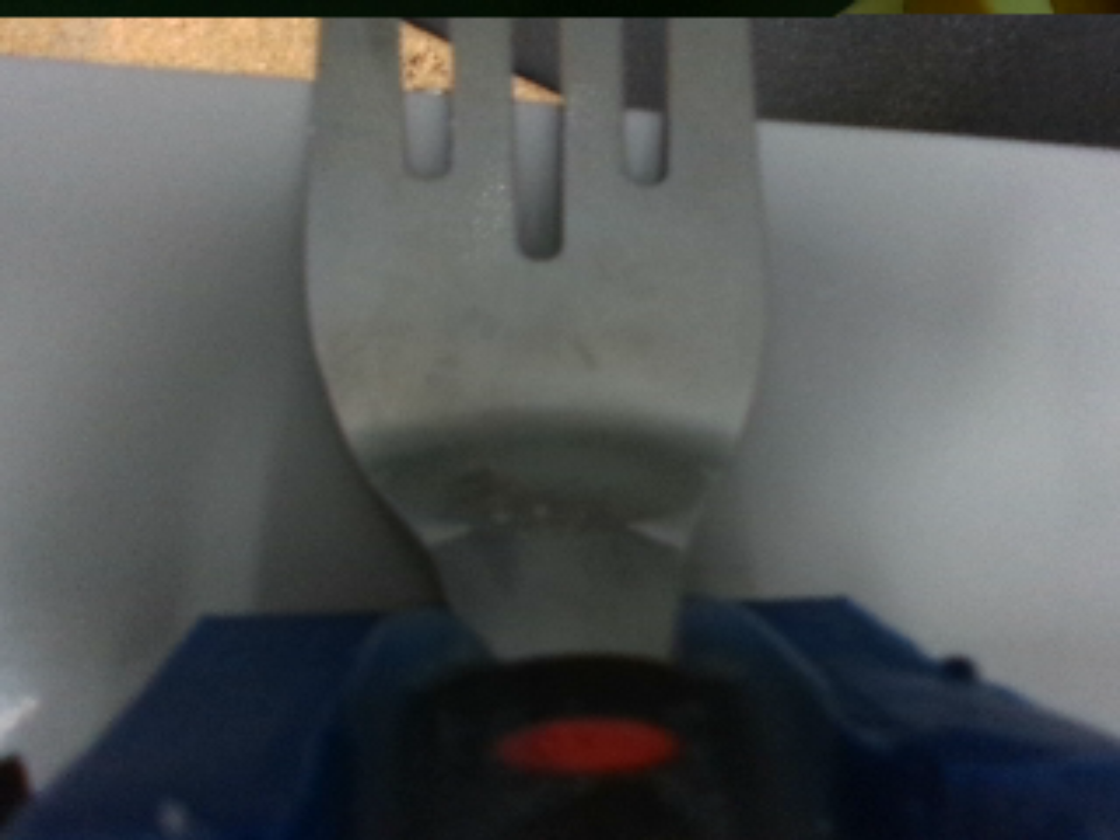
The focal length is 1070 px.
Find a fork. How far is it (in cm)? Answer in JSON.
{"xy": [544, 411], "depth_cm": 9.4}
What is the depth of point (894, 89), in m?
0.327
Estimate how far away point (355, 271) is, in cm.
9.6
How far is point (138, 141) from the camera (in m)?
0.098
